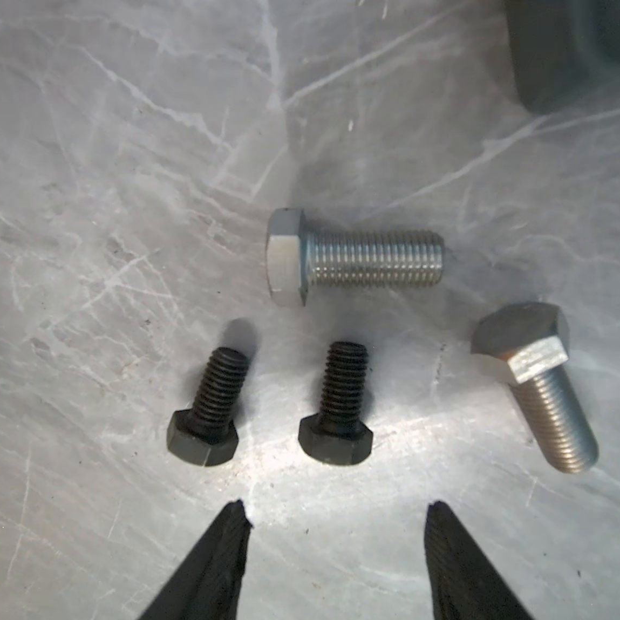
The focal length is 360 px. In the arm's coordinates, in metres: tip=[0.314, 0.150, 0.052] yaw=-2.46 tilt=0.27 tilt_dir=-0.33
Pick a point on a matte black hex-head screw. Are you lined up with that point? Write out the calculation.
Matte black hex-head screw: pixel (201, 430)
Spot straight below the gripper: (340, 473)
Offset right in the image: about -0.047 m
Offset up in the image: about 0.009 m
Image right, in the arm's axes = (cos(yaw), sin(yaw)) = (cos(-2.46), sin(-2.46)) = (-0.777, -0.630)
Image up, in the arm's axes = (-sin(yaw), cos(yaw)) = (0.630, -0.777)
Move = offset right * image right + offset up * image up = -0.047 * (-0.777, -0.630) + 0.009 * (0.630, -0.777) = (0.042, 0.023) m
Target = tip + move = (0.314, 0.150) + (0.042, 0.023) = (0.356, 0.173) m
Distance to move = sqrt(0.042^2 + 0.023^2) = 0.048 m
Lined up (within 0.02 m)? 0.048 >= 0.02, so no
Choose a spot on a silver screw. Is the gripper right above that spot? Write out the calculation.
Silver screw: pixel (388, 259)
Spot straight below the gripper: (340, 473)
Offset right in the image: about 0.012 m
Offset up in the image: about 0.061 m
Image right, in the arm's axes = (cos(yaw), sin(yaw)) = (cos(-2.46), sin(-2.46)) = (-0.777, -0.630)
Image up, in the arm's axes = (-sin(yaw), cos(yaw)) = (0.630, -0.777)
Move = offset right * image right + offset up * image up = 0.012 * (-0.777, -0.630) + 0.061 * (0.630, -0.777) = (0.029, -0.055) m
Target = tip + move = (0.314, 0.150) + (0.029, -0.055) = (0.343, 0.095) m
Distance to move = sqrt(0.029^2 + (-0.055)^2) = 0.062 m
Lined up (within 0.02 m)? 0.062 >= 0.02, so no
